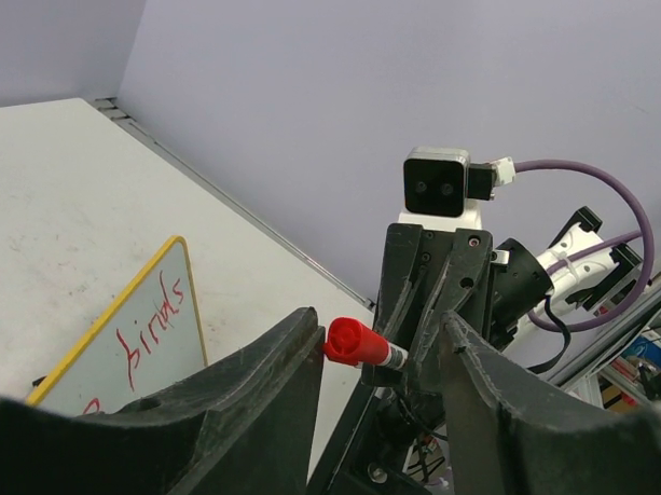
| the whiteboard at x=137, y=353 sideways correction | 20.8 cm left. |
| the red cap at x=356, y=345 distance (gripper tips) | 1.8 cm. |
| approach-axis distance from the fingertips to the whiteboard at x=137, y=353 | 10.2 cm. |
